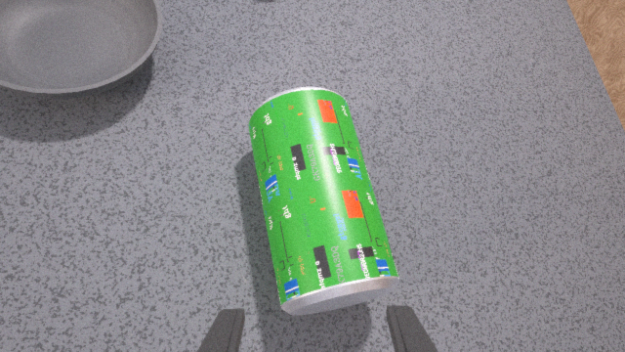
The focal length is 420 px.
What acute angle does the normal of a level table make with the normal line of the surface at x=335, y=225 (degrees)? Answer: 10
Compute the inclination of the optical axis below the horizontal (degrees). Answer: 60
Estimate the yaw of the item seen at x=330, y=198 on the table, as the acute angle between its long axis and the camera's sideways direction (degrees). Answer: 77
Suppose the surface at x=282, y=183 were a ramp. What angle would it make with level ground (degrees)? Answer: 50
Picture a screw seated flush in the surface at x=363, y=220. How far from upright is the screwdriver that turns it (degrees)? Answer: 19
